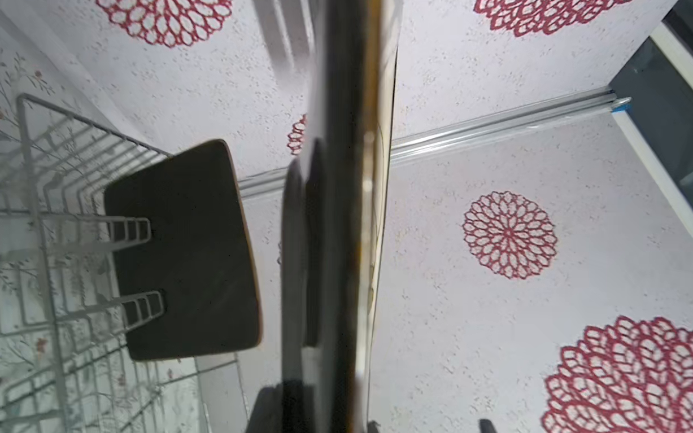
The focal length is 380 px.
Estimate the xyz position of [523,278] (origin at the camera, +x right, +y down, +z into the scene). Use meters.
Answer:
(0.328, 0.107, 0.768)

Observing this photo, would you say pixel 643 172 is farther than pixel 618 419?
Yes

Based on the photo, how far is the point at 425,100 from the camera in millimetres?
745

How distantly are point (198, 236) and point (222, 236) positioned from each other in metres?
0.034

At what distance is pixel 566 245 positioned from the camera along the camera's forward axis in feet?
2.564

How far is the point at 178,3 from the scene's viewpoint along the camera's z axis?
44.9 centimetres

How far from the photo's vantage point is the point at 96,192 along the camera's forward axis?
0.475 meters

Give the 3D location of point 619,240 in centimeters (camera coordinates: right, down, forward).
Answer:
(50.4, 3.8, 77.7)

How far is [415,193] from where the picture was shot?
0.844m

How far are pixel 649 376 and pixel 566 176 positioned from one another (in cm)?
34.8

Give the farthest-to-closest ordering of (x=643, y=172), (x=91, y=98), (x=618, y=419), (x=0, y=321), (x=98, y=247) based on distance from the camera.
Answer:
(x=643, y=172) → (x=618, y=419) → (x=91, y=98) → (x=98, y=247) → (x=0, y=321)

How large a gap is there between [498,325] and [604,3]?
53.0 cm

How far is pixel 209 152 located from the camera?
0.382 meters

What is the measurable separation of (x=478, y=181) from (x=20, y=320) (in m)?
0.790

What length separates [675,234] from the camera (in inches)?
30.47

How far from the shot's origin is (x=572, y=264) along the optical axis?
30.29 inches

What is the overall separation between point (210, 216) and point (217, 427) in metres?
0.487

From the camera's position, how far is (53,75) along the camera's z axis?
1.411 feet

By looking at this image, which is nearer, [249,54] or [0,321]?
[0,321]

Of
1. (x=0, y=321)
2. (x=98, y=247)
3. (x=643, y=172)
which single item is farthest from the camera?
(x=643, y=172)

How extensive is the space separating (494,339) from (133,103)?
0.733 meters

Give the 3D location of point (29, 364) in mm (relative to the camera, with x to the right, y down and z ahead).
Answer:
(-293, 128, 327)

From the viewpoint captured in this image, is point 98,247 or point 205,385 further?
point 205,385
